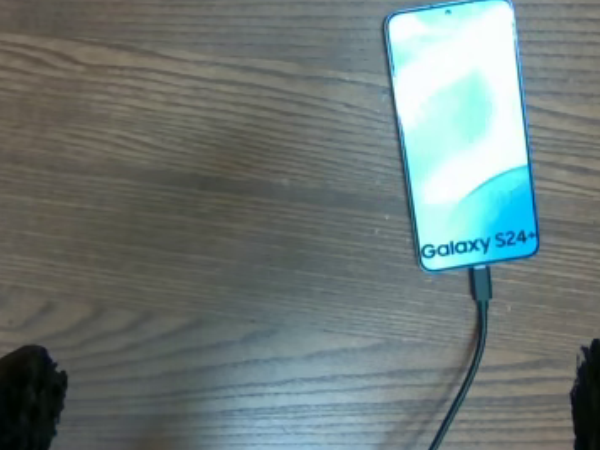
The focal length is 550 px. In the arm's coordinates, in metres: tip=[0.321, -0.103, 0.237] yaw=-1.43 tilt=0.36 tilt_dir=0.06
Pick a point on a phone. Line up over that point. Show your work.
Phone: at (452, 41)
Where the gripper would land: (311, 201)
Gap right in the image ≈ 0.080 m
Gap up in the image ≈ 0.097 m
Image right, in the arm's axes = (cos(yaw), sin(yaw)) = (cos(-1.43), sin(-1.43)) = (0.140, -0.990)
Image up, in the arm's axes = (-sin(yaw), cos(yaw)) = (0.990, 0.140)
Move = gap right · image right + gap up · image up = 0.080 · (0.140, -0.990) + 0.097 · (0.990, 0.140) = (0.107, -0.066) m
Goal = tip + move = (0.321, -0.103) + (0.107, -0.066) = (0.428, -0.169) m
Distance to move = √(0.107² + (-0.066)²) = 0.126 m
Lined up before the move (within 0.02 m)? 0.126 ≥ 0.02, so no
